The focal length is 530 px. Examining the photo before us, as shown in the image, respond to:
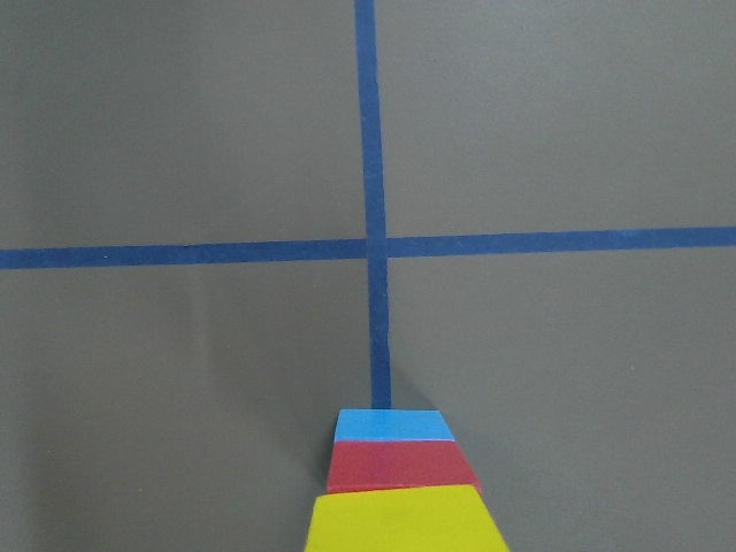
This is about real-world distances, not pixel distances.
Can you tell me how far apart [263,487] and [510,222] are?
0.596 ft

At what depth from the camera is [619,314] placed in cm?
26.7

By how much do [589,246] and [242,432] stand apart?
7.79 inches

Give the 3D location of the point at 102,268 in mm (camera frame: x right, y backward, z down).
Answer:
(-133, -269, -5)

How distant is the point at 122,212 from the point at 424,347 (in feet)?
0.547

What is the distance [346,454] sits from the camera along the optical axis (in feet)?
0.674

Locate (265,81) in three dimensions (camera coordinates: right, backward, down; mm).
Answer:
(-52, -268, -99)

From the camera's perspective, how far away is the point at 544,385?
26.8 centimetres

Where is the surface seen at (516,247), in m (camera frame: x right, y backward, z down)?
(0.075, -0.268, -0.015)

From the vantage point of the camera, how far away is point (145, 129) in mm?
268

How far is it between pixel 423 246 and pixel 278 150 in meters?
0.087

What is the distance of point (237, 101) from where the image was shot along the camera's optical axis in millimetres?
268

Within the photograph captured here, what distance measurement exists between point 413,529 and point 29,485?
0.733 ft

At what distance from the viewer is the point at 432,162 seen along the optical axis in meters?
0.268

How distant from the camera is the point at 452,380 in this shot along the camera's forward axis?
0.268 meters

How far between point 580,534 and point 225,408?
189 millimetres

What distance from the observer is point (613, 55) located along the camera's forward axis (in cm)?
26.7

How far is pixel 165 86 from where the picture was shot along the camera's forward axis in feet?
0.879
